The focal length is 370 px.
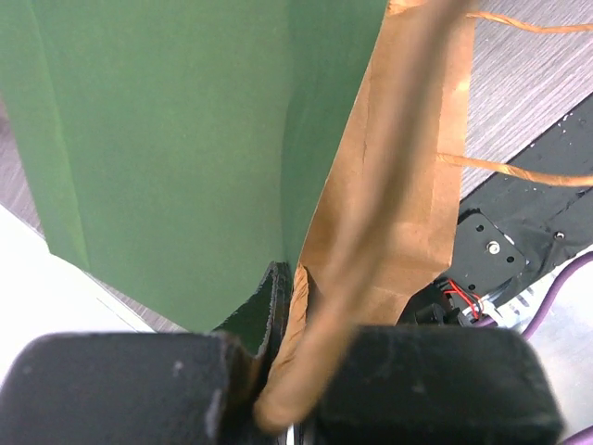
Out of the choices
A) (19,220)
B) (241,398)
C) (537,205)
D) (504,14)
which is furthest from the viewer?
(19,220)

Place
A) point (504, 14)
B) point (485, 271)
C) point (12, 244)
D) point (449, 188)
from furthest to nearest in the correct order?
1. point (12, 244)
2. point (485, 271)
3. point (504, 14)
4. point (449, 188)

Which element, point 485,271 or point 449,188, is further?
point 485,271

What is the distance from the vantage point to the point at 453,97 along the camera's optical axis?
0.686 feet

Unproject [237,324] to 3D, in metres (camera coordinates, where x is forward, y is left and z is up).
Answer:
(0.083, 0.014, -0.023)

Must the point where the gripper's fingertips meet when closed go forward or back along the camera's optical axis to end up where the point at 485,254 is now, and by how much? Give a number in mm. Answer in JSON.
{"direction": "forward", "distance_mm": 172}

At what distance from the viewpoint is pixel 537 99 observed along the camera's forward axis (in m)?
0.27

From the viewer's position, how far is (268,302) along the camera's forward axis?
0.322 feet

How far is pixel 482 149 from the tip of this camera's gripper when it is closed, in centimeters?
22.4

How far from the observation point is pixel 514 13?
258 mm

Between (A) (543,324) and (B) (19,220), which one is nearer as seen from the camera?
(A) (543,324)

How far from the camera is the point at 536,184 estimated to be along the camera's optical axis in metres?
0.29

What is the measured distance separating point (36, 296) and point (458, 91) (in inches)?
18.81

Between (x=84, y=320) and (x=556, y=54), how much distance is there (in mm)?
533

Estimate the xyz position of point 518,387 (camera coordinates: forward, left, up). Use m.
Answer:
(0.031, -0.019, -0.014)

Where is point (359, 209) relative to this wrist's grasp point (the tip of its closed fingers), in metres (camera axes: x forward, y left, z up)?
(0.094, -0.044, 0.029)

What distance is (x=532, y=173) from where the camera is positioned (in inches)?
11.36

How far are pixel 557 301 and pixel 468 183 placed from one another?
0.14 metres

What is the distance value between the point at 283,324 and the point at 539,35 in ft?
0.97

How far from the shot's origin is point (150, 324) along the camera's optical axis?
41.2 centimetres

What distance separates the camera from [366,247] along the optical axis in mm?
237

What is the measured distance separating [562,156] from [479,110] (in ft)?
0.25

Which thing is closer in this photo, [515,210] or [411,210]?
[411,210]

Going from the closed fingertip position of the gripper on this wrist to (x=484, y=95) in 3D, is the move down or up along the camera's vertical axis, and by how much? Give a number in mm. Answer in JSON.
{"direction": "up", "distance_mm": 118}

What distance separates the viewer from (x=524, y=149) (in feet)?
0.95

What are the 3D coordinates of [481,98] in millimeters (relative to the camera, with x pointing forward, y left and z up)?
(280, -143, 98)

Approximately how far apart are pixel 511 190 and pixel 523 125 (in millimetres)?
52
